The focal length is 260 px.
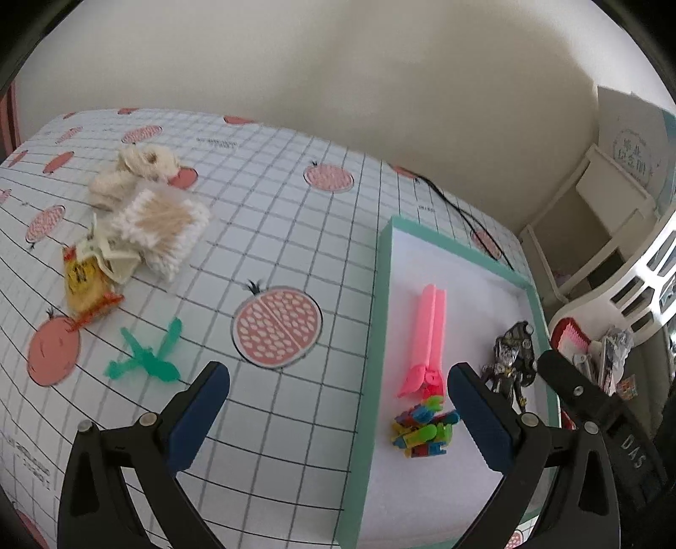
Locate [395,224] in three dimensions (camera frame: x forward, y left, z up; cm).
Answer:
(25.9, -6.0, 6.9)

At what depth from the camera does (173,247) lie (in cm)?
16.5

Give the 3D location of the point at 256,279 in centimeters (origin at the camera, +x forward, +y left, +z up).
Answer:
(20.1, 6.4, 0.8)

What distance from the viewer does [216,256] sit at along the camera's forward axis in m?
0.200

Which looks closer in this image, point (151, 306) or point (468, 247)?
point (151, 306)

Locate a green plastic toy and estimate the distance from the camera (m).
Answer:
(146, 355), 0.128 m

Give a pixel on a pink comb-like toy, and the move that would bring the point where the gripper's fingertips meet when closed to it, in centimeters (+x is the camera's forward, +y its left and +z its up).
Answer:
(429,334), offset (5.9, -7.2, 0.1)

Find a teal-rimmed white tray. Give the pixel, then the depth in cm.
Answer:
(382, 321), 18.5 cm

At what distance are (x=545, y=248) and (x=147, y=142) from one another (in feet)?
2.751

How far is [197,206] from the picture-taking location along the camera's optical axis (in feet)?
0.622

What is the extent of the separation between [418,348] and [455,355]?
0.184 ft

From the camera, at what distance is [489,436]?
0.214ft

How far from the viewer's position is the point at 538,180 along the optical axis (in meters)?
0.394

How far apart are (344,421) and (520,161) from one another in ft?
1.817

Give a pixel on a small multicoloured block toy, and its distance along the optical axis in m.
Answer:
[425,429], 0.133 m

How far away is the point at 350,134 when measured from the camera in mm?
434

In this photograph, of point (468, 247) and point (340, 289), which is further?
point (468, 247)

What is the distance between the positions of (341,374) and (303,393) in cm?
3.2

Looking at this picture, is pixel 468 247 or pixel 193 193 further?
pixel 468 247

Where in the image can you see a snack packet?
[87, 287]

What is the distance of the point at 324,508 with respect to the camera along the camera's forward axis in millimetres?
123

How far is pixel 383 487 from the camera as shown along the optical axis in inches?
5.45
